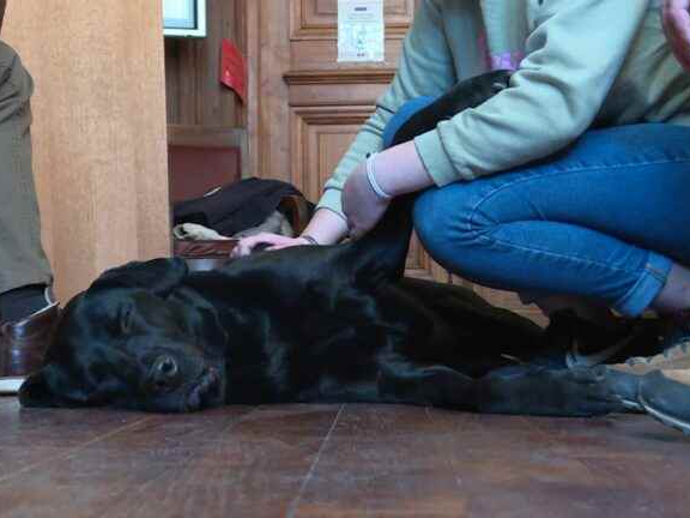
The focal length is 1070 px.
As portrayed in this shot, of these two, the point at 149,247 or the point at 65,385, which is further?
the point at 149,247

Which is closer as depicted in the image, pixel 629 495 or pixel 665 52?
pixel 629 495

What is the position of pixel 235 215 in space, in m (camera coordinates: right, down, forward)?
(-0.31, -0.12, 3.01)

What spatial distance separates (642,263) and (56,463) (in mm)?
875

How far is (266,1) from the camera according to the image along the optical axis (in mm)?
3910

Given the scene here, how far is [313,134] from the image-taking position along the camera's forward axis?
391 cm

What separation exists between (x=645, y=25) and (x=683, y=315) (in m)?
0.41

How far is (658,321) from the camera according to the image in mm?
1685

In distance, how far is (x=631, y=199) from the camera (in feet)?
4.81

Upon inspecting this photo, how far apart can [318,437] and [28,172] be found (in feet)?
3.60

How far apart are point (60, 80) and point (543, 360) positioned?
1.26 m

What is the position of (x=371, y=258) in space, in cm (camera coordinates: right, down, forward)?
(4, 0, 165)

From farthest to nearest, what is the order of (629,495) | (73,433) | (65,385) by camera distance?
1. (65,385)
2. (73,433)
3. (629,495)

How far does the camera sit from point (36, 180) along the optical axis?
93.2 inches

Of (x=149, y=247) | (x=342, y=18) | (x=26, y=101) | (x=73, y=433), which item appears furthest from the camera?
(x=342, y=18)

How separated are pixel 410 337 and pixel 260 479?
78cm

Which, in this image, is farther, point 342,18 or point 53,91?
point 342,18

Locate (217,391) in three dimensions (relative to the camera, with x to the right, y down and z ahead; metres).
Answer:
(-0.19, 0.19, 1.56)

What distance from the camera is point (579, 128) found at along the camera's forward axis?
4.60ft

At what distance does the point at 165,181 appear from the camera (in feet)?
8.11

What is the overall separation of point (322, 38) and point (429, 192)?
249 centimetres

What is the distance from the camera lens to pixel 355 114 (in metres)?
3.87

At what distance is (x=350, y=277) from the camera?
165 centimetres
